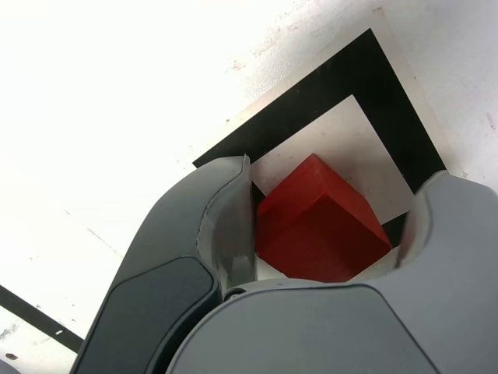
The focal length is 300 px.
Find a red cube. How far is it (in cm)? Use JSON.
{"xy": [320, 233], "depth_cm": 11.9}
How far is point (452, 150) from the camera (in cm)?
14.0
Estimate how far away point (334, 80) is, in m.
0.129
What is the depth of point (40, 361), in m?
0.249
